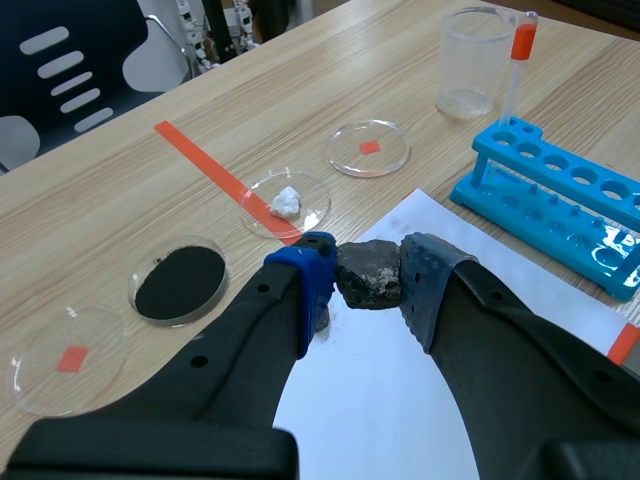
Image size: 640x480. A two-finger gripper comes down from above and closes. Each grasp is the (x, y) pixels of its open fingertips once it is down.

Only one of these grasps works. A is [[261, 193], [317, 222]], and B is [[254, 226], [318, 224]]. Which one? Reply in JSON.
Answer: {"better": "A", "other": "misses"}

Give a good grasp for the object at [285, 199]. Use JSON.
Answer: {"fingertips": [[262, 206], [309, 203]]}

